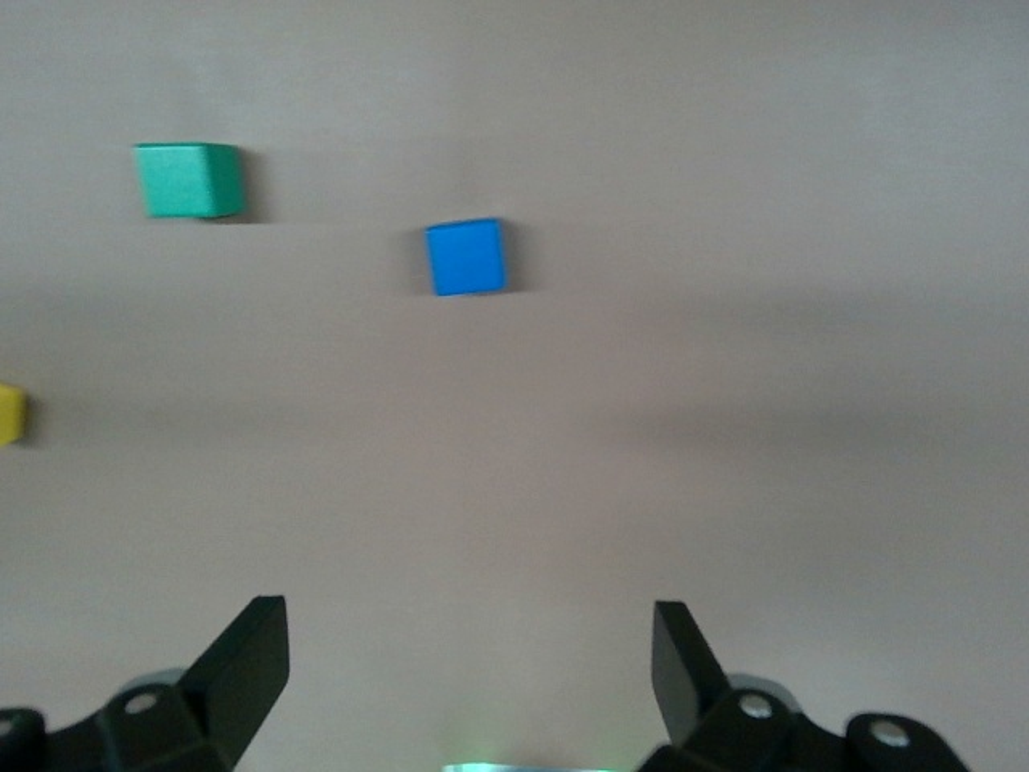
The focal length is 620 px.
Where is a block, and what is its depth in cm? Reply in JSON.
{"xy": [187, 177], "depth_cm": 42.8}
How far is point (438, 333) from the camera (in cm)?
51.0
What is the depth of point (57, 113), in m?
0.465
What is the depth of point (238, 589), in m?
0.599
